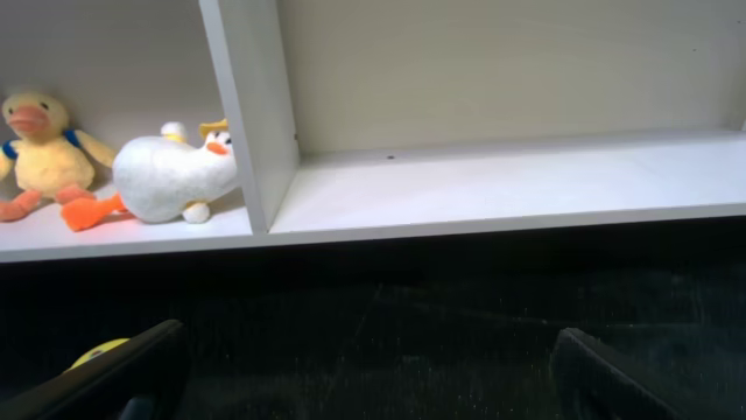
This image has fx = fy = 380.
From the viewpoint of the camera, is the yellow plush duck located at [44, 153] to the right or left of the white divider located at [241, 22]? Left.
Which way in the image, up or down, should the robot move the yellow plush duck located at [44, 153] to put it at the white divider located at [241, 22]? Up.
